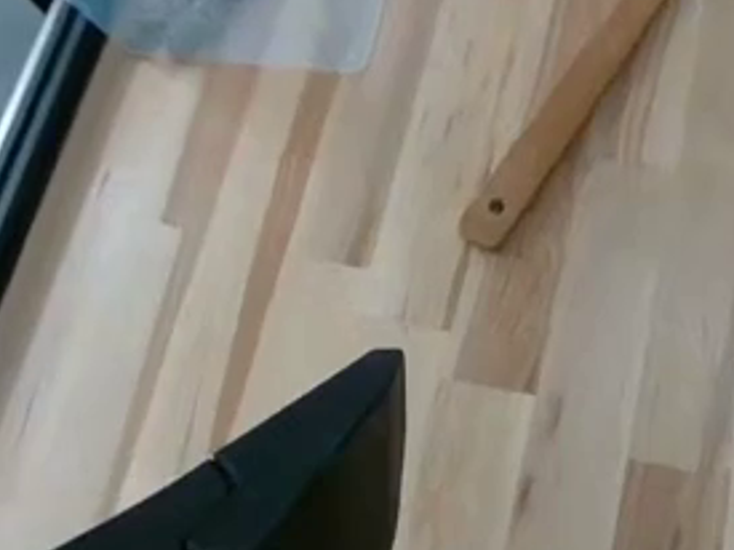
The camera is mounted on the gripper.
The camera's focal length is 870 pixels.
the point at (241, 287) depth (from camera):
43.6cm
the point at (121, 14) depth (from camera):
44.9cm
the point at (102, 356) depth (from camera):
44.4cm
the point at (487, 140) depth (from camera):
42.6cm
the point at (468, 212) depth (from camera):
40.8cm
